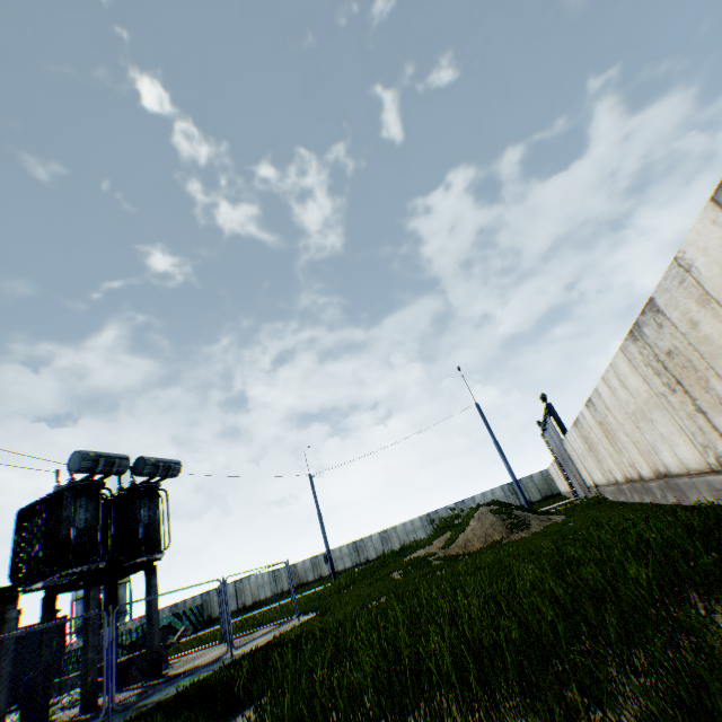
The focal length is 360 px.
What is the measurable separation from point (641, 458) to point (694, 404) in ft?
16.4

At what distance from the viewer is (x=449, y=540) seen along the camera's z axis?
1809 centimetres

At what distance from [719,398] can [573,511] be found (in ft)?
47.2

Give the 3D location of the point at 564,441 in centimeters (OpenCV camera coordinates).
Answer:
(1231, 488, 2183)

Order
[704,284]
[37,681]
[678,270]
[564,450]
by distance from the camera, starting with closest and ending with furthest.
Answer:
1. [704,284]
2. [678,270]
3. [37,681]
4. [564,450]

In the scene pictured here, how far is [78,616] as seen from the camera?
808 cm

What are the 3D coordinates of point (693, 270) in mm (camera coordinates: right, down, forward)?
(4555, -1245, 4949)

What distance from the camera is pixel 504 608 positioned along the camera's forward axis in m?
4.66

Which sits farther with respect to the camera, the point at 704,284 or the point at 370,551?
the point at 370,551

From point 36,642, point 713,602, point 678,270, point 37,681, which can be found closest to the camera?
point 713,602

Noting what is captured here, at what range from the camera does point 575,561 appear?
6.22 m

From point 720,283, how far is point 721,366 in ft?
4.88

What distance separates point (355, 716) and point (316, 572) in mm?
53095

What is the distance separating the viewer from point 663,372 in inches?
275

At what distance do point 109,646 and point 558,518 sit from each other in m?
17.8

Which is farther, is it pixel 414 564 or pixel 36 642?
pixel 36 642

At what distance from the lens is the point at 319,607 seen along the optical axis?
15.6 metres

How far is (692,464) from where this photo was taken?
7703 millimetres

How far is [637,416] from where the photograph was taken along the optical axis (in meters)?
9.26

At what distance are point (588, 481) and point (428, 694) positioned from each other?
857 inches

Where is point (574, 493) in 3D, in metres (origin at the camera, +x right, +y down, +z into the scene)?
(17.84, 11.06, 30.12)

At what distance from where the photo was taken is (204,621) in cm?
4062

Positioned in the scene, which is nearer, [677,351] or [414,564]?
[677,351]
